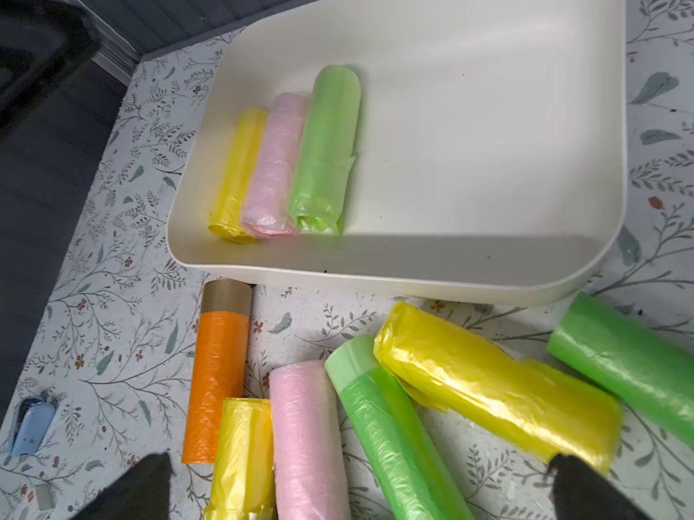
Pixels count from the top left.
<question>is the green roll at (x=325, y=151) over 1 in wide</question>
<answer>Yes</answer>
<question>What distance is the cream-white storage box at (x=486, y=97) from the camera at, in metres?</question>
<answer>Roughly 0.343 m from the viewpoint.</answer>
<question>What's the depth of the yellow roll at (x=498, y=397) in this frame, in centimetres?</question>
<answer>Roughly 22.7 cm from the viewpoint.</answer>
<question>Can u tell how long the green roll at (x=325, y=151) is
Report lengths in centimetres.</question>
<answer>Looks like 15.3 cm.</answer>
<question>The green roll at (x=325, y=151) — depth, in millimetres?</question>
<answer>Roughly 345 mm from the viewpoint.</answer>
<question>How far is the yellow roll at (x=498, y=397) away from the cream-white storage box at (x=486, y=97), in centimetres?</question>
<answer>Just about 24.0 cm.</answer>
